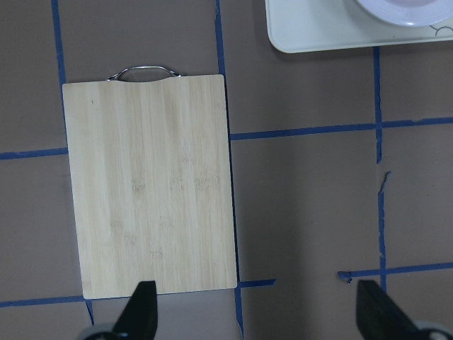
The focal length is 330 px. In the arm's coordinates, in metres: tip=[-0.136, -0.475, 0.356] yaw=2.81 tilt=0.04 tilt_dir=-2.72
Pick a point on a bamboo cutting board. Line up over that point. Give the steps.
Bamboo cutting board: at (148, 185)
Going straight down, the gripper lands at: (230, 190)
Error right in the picture ≈ -0.125 m
Error up in the picture ≈ 0.010 m
Picture right, in the arm's axes = (cos(yaw), sin(yaw)) = (cos(2.81), sin(2.81)) = (-0.946, 0.326)
Picture up, in the arm's axes = (-sin(yaw), cos(yaw)) = (-0.326, -0.946)
Move = error right × picture right + error up × picture up = -0.125 × (-0.946, 0.326) + 0.010 × (-0.326, -0.946) = (0.115, -0.050) m
New position = tip + move = (-0.136, -0.475) + (0.115, -0.050) = (-0.021, -0.525) m
Distance to move = √(0.115² + (-0.050)²) = 0.125 m
Lined up before the move (within 0.02 m)? 0.125 ≥ 0.02, so no
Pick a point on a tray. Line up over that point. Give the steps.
Tray: at (311, 32)
Going straight down, the gripper lands at: (230, 190)
Error right in the picture ≈ 0.126 m
Error up in the picture ≈ 0.239 m
Picture right, in the arm's axes = (cos(yaw), sin(yaw)) = (cos(2.81), sin(2.81)) = (-0.946, 0.326)
Picture up, in the arm's axes = (-sin(yaw), cos(yaw)) = (-0.326, -0.946)
Move = error right × picture right + error up × picture up = 0.126 × (-0.946, 0.326) + 0.239 × (-0.326, -0.946) = (-0.197, -0.185) m
New position = tip + move = (-0.136, -0.475) + (-0.197, -0.185) = (-0.333, -0.660) m
Distance to move = √((-0.197)² + (-0.185)²) = 0.270 m
Lined up before the move (within 0.02 m)? 0.270 ≥ 0.02, so no
